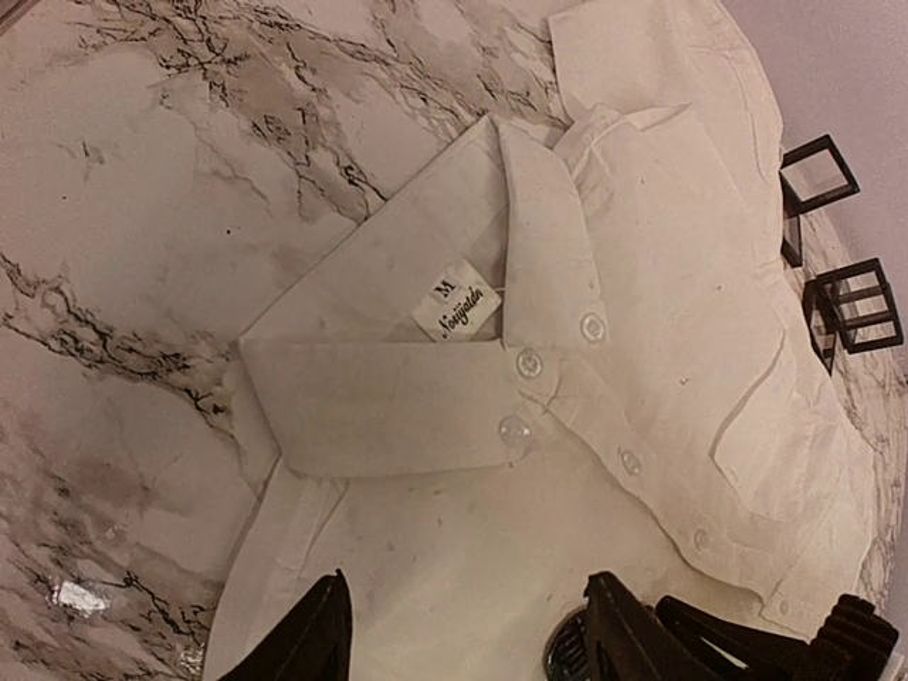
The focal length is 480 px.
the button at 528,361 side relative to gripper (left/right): right
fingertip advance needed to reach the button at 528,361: 12 centimeters
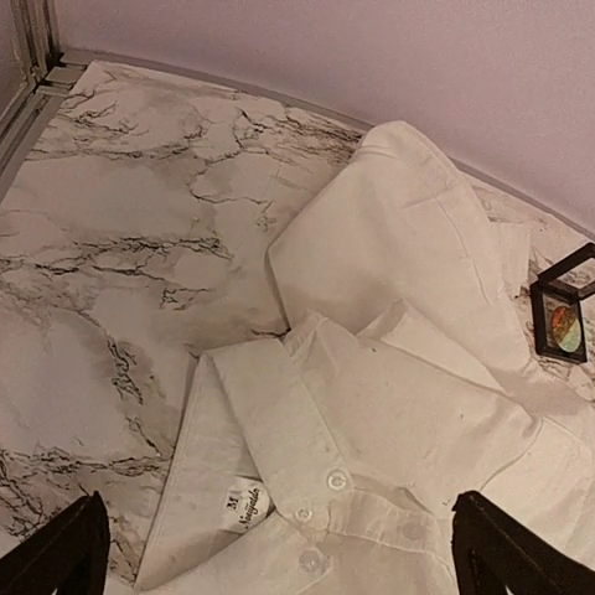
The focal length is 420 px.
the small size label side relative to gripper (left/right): left
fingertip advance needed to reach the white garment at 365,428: 12 centimeters
